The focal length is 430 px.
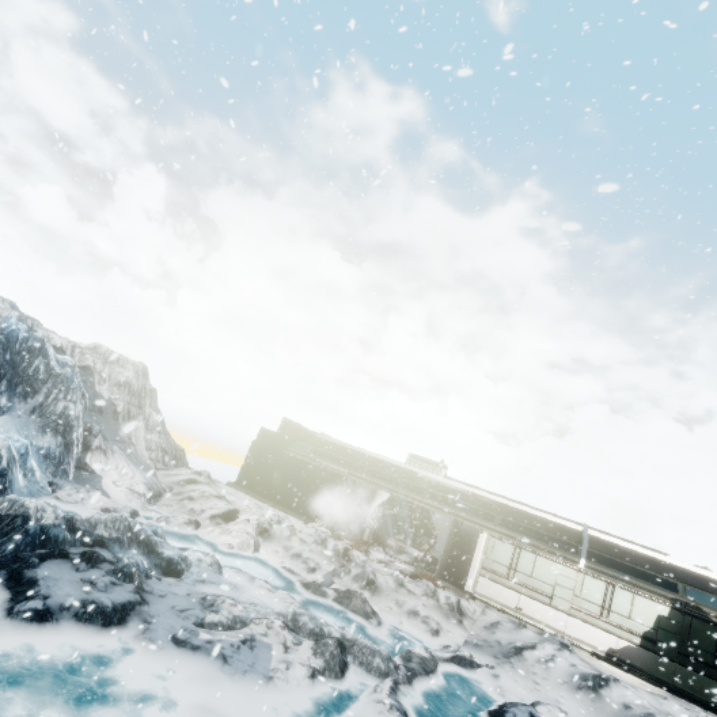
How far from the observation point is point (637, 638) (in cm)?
1642

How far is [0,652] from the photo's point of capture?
260 inches

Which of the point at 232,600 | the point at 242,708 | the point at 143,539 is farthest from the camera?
the point at 143,539

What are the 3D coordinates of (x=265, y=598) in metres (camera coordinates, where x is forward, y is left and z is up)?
(12.59, 2.75, -7.12)

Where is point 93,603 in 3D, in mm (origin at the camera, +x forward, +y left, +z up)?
(8168, 5101, -4747)

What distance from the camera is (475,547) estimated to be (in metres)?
19.7

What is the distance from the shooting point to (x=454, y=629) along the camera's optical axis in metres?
15.4

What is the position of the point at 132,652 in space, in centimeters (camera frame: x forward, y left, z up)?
(774, 412, -539)

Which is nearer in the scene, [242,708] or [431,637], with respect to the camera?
[242,708]

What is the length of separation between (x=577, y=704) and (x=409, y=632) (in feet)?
16.9

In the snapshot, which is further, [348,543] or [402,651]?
[348,543]

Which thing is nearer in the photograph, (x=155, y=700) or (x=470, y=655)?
(x=155, y=700)

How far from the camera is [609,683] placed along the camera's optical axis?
13533 millimetres

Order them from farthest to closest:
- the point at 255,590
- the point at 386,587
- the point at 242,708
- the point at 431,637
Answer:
the point at 386,587
the point at 431,637
the point at 255,590
the point at 242,708

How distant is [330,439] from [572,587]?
15148 mm

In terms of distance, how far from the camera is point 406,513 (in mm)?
29652

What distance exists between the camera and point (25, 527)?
9117mm

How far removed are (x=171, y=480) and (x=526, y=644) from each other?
55.5 feet

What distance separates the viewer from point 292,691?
8.34 m

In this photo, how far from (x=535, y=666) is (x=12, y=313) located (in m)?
24.8

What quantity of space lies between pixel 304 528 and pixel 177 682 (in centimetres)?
1382

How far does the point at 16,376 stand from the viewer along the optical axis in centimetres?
1781

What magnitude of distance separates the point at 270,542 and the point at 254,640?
860 centimetres
